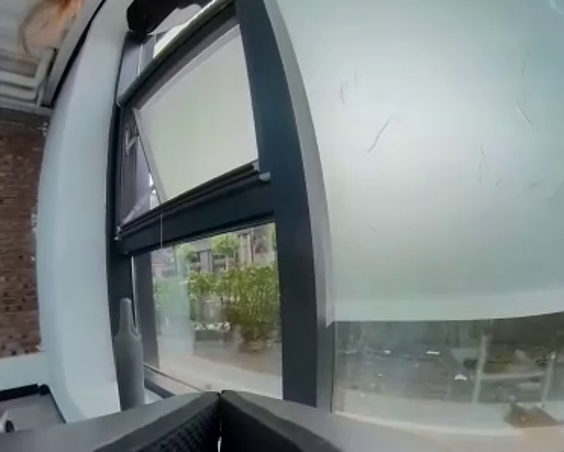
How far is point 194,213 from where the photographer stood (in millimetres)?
641

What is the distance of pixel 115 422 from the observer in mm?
48

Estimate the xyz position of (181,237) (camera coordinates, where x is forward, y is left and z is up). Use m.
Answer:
(0.682, 0.317, -0.028)

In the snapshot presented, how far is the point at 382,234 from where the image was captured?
47.4 cm

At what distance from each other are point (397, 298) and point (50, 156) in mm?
1820

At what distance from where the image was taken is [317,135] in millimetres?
565

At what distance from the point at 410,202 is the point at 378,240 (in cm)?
9.9

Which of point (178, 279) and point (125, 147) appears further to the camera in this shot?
point (125, 147)

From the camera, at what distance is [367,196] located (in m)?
0.499

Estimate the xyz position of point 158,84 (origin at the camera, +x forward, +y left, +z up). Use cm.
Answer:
(97.7, 56.1, 73.5)

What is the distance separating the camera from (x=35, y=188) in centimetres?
125.1

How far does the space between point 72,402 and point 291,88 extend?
52.01 inches

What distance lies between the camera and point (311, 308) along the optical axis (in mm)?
410

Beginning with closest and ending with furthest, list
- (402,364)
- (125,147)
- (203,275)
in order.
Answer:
1. (402,364)
2. (203,275)
3. (125,147)

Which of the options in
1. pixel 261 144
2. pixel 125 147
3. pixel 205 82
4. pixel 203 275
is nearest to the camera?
pixel 261 144

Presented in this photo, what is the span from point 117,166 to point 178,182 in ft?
1.484

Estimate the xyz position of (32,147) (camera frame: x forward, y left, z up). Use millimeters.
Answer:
(1262, 2049, 830)

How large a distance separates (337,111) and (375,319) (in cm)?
47.4

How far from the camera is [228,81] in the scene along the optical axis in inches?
29.64

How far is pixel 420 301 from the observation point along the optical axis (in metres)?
0.421

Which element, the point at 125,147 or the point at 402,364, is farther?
the point at 125,147

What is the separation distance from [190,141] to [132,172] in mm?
462

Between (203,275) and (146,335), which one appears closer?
(203,275)
